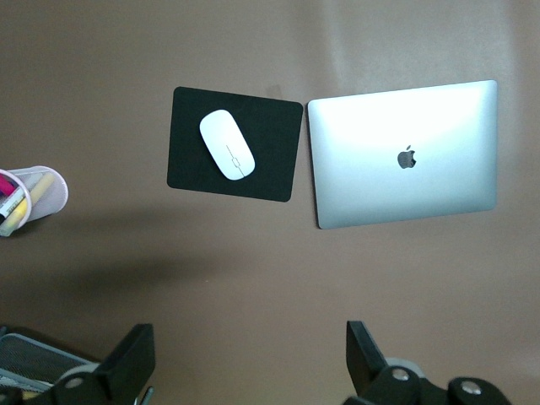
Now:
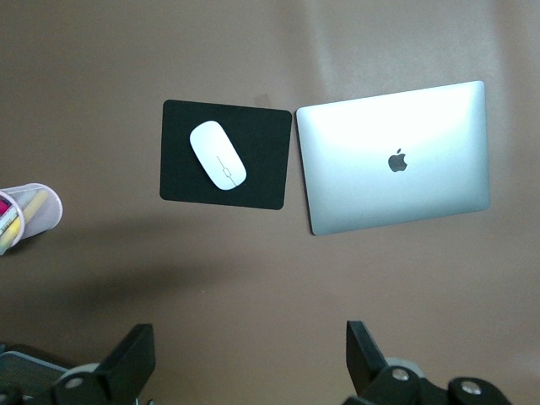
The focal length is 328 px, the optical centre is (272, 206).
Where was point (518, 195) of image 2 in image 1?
[525, 196]
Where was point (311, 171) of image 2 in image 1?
[320, 165]
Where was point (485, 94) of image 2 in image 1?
[497, 93]
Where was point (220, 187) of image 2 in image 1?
[228, 177]
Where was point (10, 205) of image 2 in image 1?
[17, 186]
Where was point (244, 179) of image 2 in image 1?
[252, 169]
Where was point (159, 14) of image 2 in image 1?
[173, 0]
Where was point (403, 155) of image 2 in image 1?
[413, 152]
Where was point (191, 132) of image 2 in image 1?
[201, 121]
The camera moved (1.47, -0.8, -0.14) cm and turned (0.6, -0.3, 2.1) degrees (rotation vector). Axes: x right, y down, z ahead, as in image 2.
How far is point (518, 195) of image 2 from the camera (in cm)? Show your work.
In image 1: (525, 196)
Lens distortion: small
With the camera's turn undone = (525, 196) rotated by (-0.6, 0.3, -2.1) degrees = (527, 190)
Disparity in x = 527 - 518 = 9 px, too small to triangulate
Depth ≈ 54.9 cm
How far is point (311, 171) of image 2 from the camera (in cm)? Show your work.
In image 1: (320, 165)
Lens distortion: small
With the camera's turn undone = (320, 165) rotated by (-0.6, 0.3, -2.1) degrees = (320, 167)
Disparity in x = 320 - 311 = 9 px, too small to triangulate
Depth ≈ 53.1 cm
